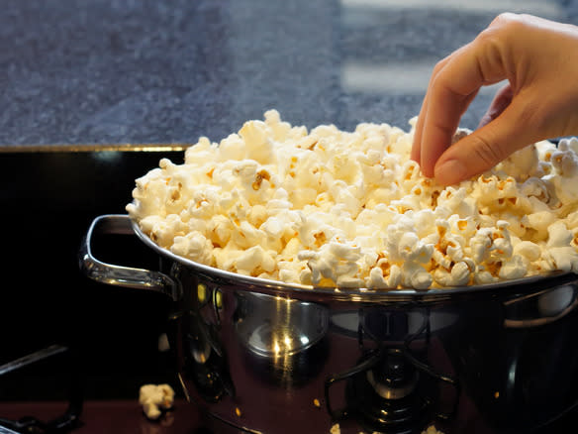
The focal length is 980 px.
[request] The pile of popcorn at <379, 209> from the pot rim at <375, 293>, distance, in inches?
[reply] Roughly 2.3in in a straight line.
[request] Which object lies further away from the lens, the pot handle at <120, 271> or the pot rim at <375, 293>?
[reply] The farther one is the pot handle.
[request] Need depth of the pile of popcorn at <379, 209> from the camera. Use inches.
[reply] I'd estimate 19.0in.
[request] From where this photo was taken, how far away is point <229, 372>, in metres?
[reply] It's 0.488m away.
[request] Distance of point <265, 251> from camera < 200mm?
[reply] No
